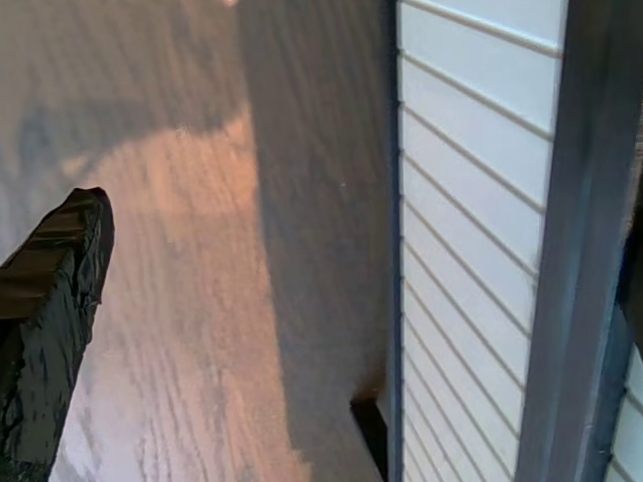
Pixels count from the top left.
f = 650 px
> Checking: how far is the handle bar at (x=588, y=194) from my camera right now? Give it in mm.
Somewhere near 136 millimeters.
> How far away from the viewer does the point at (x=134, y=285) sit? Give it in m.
About 0.406 meters.
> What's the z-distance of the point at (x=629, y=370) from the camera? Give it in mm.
Looks like 146 millimeters.
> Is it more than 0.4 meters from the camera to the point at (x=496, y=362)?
no
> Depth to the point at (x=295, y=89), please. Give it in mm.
Its depth is about 377 millimeters.
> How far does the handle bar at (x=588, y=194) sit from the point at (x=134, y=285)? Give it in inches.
Somewhere around 12.7 inches.
